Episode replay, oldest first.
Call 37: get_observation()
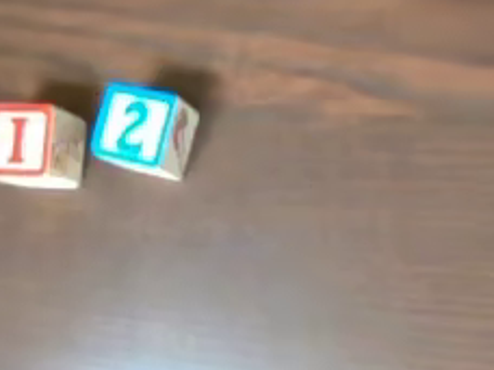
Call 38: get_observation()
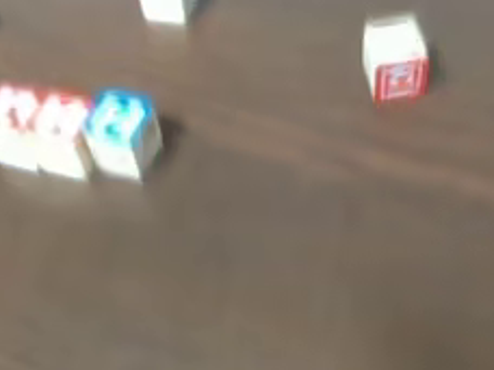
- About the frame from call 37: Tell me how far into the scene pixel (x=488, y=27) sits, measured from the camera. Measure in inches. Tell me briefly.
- Roughly 10.8in from the viewpoint.
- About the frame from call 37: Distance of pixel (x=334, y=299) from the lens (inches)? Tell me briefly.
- Depth: 10.8in.
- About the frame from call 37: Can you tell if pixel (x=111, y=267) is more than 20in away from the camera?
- nope
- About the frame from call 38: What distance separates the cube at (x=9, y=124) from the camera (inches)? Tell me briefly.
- About 15.0in from the camera.
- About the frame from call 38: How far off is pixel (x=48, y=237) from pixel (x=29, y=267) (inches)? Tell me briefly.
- Just about 0.8in.
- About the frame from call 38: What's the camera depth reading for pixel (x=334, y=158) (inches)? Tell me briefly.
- Roughly 15.1in.
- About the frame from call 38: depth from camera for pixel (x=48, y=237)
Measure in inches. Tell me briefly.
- 14.6in or so.
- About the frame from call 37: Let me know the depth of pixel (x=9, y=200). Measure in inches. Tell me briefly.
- Around 12.3in.
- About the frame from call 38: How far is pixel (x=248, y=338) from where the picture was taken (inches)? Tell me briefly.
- Roughly 12.7in.
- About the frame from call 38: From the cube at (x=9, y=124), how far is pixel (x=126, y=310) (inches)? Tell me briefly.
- approx 4.9in
